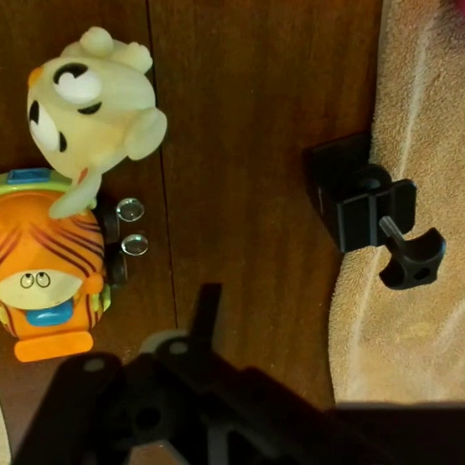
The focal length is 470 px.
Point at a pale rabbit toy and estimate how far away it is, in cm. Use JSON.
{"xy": [95, 118], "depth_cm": 19.0}
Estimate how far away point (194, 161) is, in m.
0.326
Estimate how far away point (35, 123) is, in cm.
19.6
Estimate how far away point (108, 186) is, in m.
0.321
